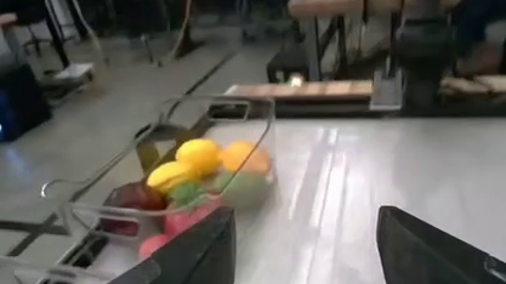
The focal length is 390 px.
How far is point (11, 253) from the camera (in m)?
1.84
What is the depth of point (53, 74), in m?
4.08
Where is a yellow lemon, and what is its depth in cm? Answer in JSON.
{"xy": [198, 152], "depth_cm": 53.7}
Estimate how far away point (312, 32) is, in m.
2.00
